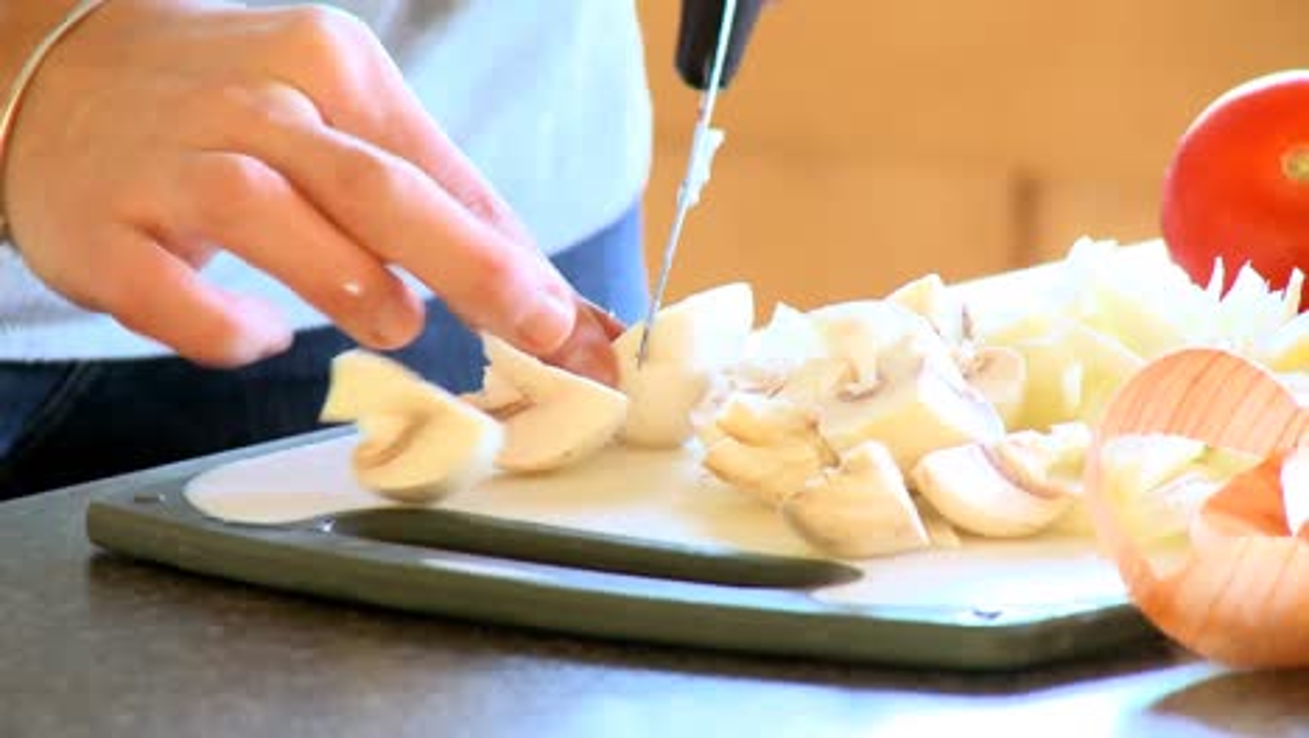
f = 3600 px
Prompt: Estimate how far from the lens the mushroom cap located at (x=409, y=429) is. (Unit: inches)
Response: 33.4 in from the camera.

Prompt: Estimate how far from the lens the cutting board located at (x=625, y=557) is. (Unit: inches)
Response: 32.1 in from the camera.

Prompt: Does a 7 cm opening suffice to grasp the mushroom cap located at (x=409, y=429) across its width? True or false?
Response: true

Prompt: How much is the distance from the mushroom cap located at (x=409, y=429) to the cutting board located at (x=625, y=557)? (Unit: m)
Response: Just about 0.067 m.

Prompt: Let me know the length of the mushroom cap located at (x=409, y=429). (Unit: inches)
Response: Around 1.7 in, longest side.

